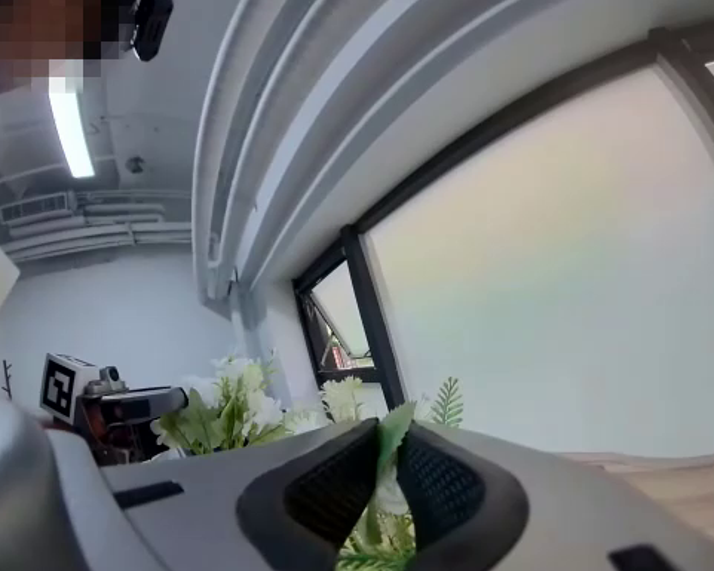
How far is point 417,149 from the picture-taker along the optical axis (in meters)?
0.77

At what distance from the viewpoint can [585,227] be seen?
1.531 ft

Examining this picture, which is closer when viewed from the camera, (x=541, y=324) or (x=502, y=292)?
(x=541, y=324)

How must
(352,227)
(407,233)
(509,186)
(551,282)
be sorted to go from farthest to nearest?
(352,227) → (407,233) → (509,186) → (551,282)

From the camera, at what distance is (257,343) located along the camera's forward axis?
2094 millimetres

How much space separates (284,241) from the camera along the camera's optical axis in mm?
1402

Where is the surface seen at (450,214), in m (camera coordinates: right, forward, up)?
(0.376, 0.853, 0.300)

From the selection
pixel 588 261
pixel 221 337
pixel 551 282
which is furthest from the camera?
pixel 221 337

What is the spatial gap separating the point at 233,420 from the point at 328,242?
1290 mm

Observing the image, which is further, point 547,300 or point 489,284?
point 489,284

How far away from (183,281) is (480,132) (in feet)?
9.75

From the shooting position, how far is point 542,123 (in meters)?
0.52

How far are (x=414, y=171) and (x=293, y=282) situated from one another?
53.24 inches

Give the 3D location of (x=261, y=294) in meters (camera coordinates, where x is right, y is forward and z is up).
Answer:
(-0.810, 1.866, -0.067)

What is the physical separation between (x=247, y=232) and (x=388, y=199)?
960mm

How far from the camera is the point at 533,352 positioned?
0.61 meters

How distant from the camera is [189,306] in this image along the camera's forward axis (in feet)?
7.35

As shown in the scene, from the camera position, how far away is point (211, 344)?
7.220ft

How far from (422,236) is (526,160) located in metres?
0.52

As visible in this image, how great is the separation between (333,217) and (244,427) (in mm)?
1071

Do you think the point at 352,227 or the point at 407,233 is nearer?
the point at 407,233

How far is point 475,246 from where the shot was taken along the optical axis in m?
0.78

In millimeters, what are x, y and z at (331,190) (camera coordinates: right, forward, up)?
(-113, 934, 405)
